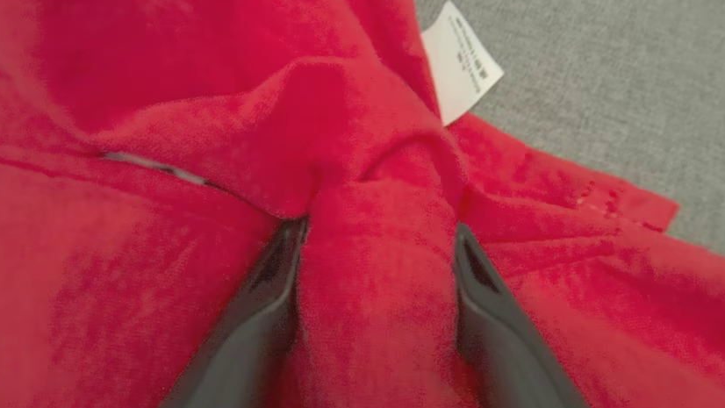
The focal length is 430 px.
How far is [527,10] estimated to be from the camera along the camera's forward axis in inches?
3.88

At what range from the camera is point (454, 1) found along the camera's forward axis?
101mm

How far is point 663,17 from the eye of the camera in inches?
3.78

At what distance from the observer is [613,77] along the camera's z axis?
0.10m

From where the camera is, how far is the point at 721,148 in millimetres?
94

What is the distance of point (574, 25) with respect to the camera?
0.10 m

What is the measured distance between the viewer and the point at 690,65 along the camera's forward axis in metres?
0.09

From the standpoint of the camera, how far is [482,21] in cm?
9.9

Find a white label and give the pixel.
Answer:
[461, 61]
